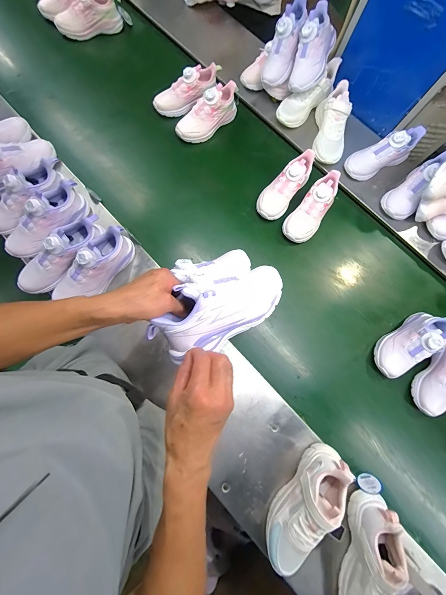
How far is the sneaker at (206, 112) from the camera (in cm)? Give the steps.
Edges: (177, 135), (237, 88)
Actual size across the line of sight ≈ 22.9 cm
Apparent size = √((237 - 177)² + (135 - 88)²) = 76 px
Focal length ≈ 260 px
Depth = focal length · actual size / apparent size = 260 · 22.9 / 76 = 78.3 cm
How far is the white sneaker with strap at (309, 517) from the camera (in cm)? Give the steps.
Edges: (344, 461), (272, 567)
Actual size across the line of sight ≈ 24.9 cm
Apparent size = √((344 - 272)² + (567 - 461)²) = 128 px
Depth = focal length · actual size / apparent size = 260 · 24.9 / 128 = 50.6 cm
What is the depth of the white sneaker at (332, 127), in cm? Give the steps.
Edges: (341, 80), (324, 164)
Actual size across the line of sight ≈ 25.6 cm
Apparent size = √((341 - 324)² + (164 - 80)²) = 86 px
Depth = focal length · actual size / apparent size = 260 · 25.6 / 86 = 77.4 cm
